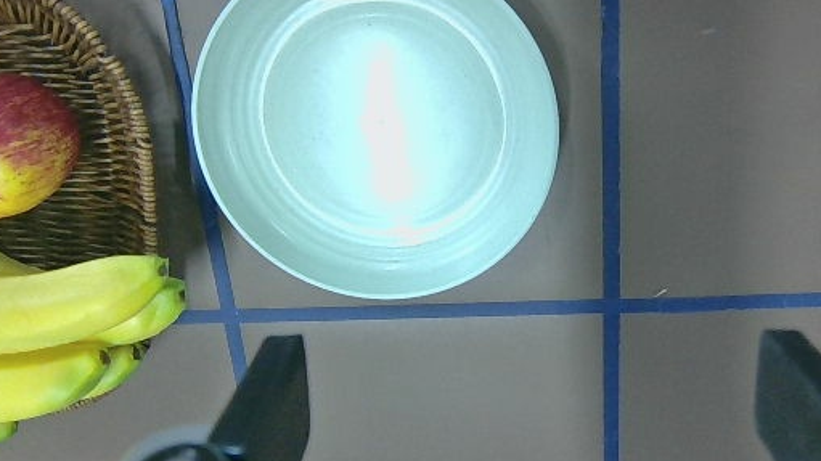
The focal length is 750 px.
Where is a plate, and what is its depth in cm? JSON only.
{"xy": [376, 103], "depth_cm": 41.1}
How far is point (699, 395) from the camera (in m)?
0.470
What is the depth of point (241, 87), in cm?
40.6
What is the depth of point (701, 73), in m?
0.402
